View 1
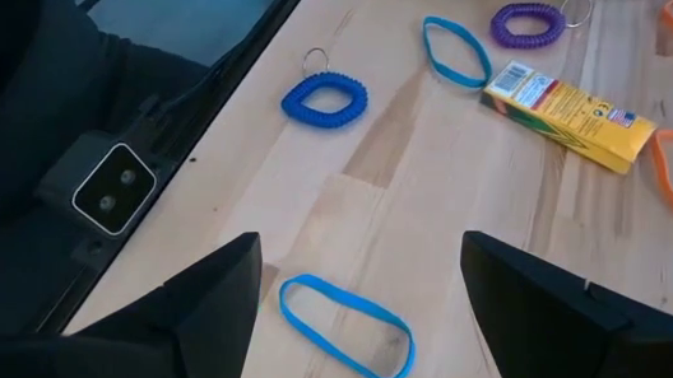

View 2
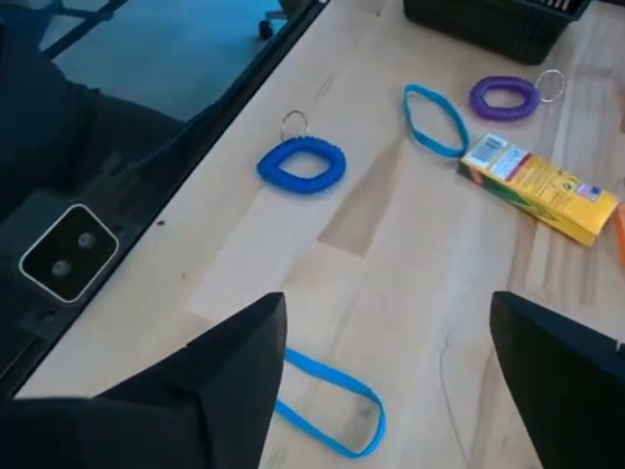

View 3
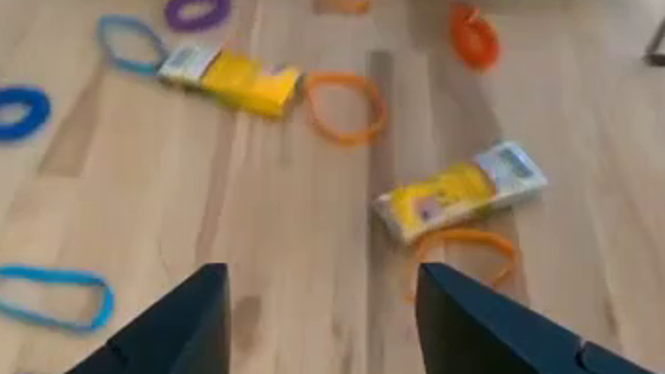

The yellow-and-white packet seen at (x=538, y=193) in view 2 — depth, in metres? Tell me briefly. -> About 0.251 m from the camera.
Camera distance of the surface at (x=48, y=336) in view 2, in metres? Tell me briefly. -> Somewhere near 0.242 m.
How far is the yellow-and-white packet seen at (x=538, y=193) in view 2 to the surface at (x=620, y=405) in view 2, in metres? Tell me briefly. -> approx 0.221 m
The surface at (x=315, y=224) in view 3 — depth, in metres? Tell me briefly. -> Approximately 0.377 m.
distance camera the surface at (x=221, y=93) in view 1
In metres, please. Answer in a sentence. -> It's about 0.303 m away.
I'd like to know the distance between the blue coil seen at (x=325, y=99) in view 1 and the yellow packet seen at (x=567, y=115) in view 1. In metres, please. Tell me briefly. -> 0.155 m
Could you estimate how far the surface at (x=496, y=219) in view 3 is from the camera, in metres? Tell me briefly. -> 0.384 m, roughly.
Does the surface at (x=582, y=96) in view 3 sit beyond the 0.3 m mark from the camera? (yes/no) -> Yes.
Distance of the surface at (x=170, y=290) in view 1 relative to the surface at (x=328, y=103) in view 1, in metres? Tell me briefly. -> 0.233 m or so.
